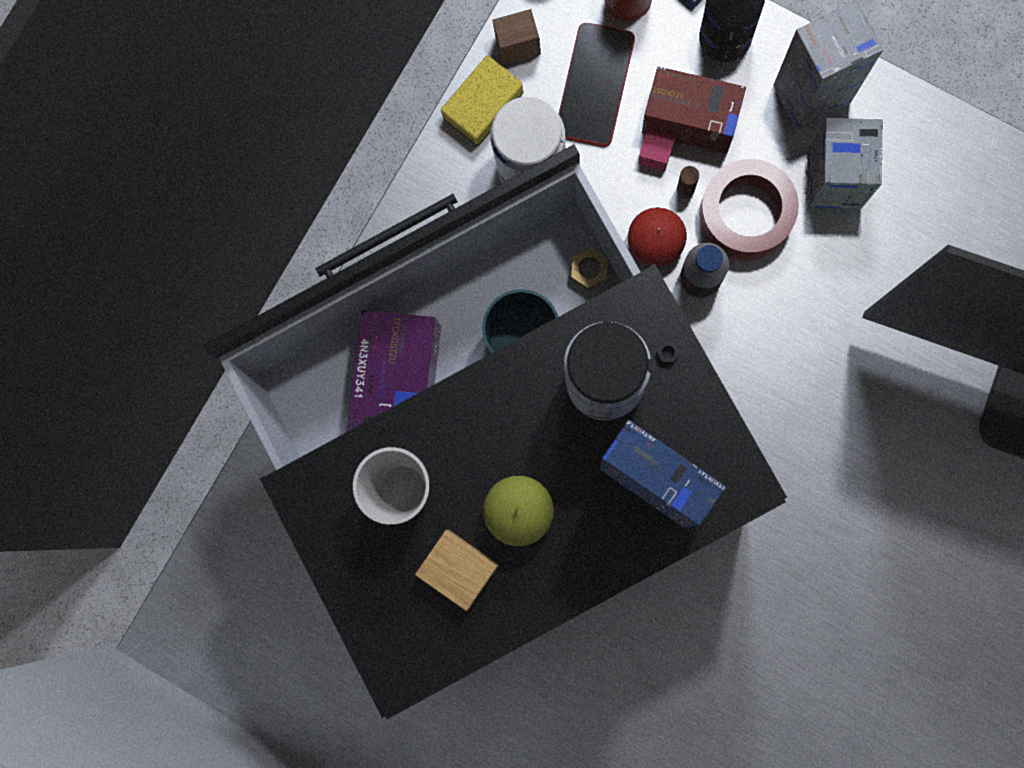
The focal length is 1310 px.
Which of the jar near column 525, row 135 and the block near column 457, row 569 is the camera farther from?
The jar.
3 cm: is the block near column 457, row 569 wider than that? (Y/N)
Y.
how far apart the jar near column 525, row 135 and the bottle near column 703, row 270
Approx. 26 cm.
